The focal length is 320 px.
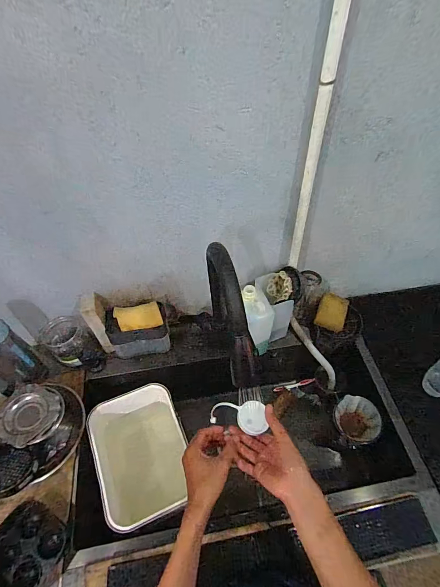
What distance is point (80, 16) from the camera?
41.2 cm

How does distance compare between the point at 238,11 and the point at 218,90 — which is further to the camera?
the point at 218,90

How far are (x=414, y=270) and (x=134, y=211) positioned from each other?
813 millimetres

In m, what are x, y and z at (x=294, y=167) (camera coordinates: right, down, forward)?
(0.136, -0.222, 0.599)

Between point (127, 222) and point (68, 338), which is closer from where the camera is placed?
point (127, 222)

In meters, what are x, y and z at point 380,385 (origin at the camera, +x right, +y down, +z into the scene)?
(0.404, 0.236, 0.772)

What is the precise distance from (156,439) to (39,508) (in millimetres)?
317

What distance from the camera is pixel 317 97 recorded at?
1.658 ft

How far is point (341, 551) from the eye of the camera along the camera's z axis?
16.51 inches

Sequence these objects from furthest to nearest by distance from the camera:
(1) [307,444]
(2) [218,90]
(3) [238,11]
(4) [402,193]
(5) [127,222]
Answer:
1. (1) [307,444]
2. (4) [402,193]
3. (5) [127,222]
4. (2) [218,90]
5. (3) [238,11]

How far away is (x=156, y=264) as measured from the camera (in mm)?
722

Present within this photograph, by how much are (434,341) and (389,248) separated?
1.332 feet

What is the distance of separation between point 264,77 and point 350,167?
0.240m

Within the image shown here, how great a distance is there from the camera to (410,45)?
49.3 cm

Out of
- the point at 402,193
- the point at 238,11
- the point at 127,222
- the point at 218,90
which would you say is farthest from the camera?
the point at 402,193

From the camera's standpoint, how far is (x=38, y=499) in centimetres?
61.3

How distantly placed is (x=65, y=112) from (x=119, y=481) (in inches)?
31.30

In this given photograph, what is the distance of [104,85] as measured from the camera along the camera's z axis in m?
0.466

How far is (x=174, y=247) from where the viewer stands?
0.694 m

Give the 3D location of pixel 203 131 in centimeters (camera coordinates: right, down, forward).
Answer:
(-2.4, -24.9, 53.4)

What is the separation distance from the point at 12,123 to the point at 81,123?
9.3 cm

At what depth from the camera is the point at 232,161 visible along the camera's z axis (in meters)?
0.581

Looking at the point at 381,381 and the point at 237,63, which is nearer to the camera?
the point at 237,63
